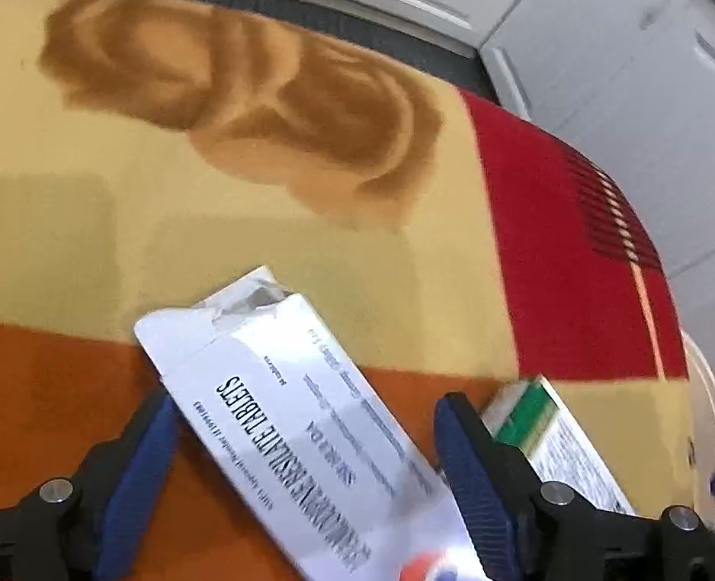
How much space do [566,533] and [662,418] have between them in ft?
0.706

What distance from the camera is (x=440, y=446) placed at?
11.3 centimetres

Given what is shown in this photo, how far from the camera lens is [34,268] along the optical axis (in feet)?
0.387

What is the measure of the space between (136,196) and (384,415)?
0.347ft

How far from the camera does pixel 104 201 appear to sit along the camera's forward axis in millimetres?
136

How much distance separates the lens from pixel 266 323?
120 millimetres

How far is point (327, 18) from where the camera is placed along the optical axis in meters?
1.123

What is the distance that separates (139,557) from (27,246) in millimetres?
99

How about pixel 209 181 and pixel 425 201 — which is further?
pixel 425 201

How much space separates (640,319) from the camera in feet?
0.822

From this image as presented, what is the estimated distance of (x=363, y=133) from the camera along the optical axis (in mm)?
201

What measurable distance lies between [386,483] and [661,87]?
0.982 metres

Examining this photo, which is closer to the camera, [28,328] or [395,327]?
[28,328]

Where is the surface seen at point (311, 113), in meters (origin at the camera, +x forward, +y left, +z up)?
(0.192, 0.019, 0.077)

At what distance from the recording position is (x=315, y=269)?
16.0cm

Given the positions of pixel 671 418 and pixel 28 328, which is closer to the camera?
pixel 28 328

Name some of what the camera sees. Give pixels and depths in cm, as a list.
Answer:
- green-and-white medicine box (549,430): 14.4 cm
- white tablet box (312,468): 11.2 cm
- patterned blanket (8,216): 11.9 cm

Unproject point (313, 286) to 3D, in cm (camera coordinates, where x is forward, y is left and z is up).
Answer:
(15.7, 1.5, 0.1)
